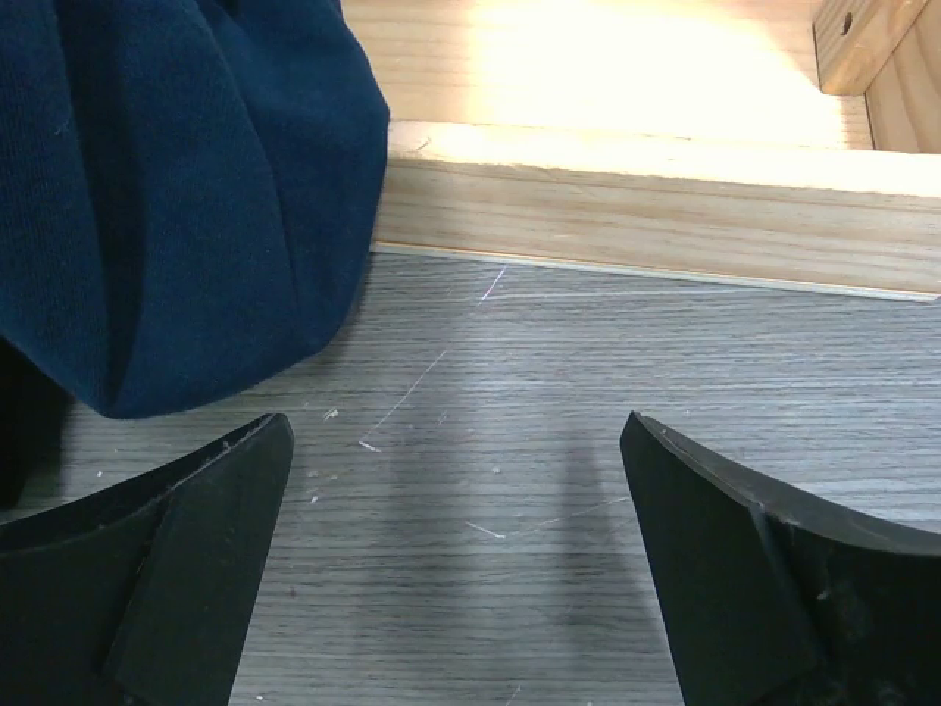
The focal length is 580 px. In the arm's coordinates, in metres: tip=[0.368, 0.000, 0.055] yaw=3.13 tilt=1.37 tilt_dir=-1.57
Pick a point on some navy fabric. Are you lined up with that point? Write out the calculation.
Navy fabric: at (194, 143)
Spot straight below the gripper: (463, 477)
Error right in the picture ~ -0.053 m
Error up in the picture ~ 0.044 m
Picture right, in the arm's axes = (cos(yaw), sin(yaw)) = (cos(3.13), sin(3.13)) = (-1.000, 0.012)
Picture up, in the arm's axes = (-sin(yaw), cos(yaw)) = (-0.012, -1.000)
Move = error right * picture right + error up * picture up = -0.053 * (-1.000, 0.012) + 0.044 * (-0.012, -1.000) = (0.052, -0.045) m
Goal = tip + move = (0.368, 0.000) + (0.052, -0.045) = (0.420, -0.045) m
Length of the move = sqrt(0.052**2 + (-0.045)**2) = 0.069 m
Lined up (within 0.02 m)? 0.069 >= 0.02, so no
